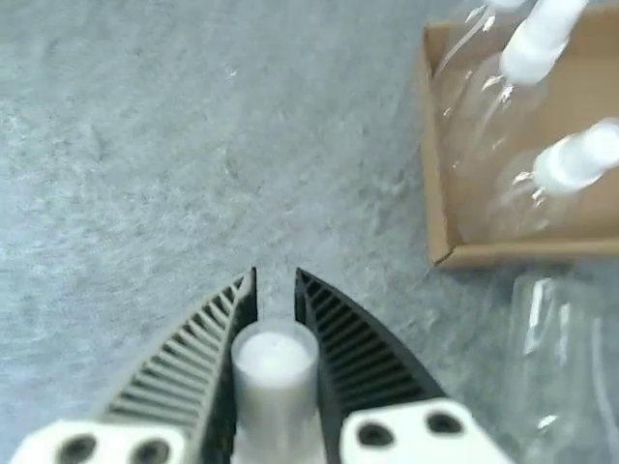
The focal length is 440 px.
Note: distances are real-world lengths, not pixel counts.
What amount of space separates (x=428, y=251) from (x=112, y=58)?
243 mm

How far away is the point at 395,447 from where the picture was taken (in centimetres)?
7.1

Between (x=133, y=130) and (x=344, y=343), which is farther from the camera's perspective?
(x=133, y=130)

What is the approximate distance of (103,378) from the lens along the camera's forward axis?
0.274 m

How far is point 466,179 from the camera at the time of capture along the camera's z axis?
0.275 metres

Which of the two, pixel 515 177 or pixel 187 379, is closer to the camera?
pixel 187 379

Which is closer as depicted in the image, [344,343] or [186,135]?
[344,343]

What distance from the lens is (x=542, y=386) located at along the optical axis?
26.3 cm

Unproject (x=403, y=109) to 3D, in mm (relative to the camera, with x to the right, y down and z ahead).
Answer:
(66, -80, 291)

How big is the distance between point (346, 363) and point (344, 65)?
24.6cm

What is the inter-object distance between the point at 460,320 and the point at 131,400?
225 millimetres

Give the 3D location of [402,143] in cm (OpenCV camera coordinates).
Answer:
(6.5, -5.7, 28.7)

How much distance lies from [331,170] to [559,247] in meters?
0.137

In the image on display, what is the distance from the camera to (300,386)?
9.7 centimetres

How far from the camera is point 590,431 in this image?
26.3 cm

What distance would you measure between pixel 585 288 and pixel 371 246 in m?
0.130

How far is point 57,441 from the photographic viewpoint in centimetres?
7.2

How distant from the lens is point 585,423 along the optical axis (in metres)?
0.263

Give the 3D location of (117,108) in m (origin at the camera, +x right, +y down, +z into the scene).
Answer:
(-0.123, -0.081, 0.292)

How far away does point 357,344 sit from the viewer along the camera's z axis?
100 millimetres

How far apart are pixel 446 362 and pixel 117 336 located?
0.665 ft
